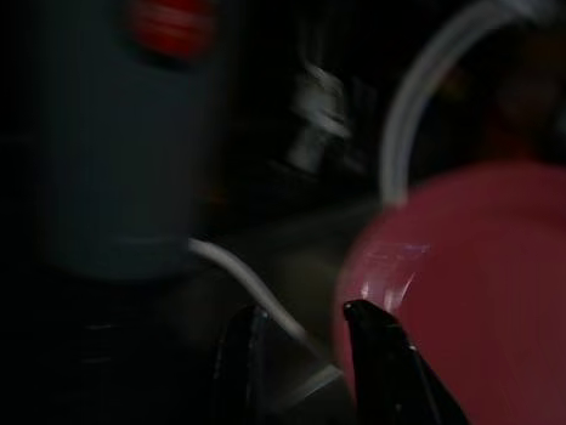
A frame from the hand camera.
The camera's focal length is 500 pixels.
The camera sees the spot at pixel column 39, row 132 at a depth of 28.1 cm.
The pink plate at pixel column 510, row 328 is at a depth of 25.1 cm.
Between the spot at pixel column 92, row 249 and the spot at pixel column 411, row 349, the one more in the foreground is the spot at pixel column 411, row 349.
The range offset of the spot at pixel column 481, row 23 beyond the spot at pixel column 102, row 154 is 18.0 cm.
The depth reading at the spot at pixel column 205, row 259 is 39.4 cm.
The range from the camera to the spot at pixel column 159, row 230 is 31.9 cm.
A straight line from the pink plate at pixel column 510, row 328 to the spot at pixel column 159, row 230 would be 21.4 cm long.
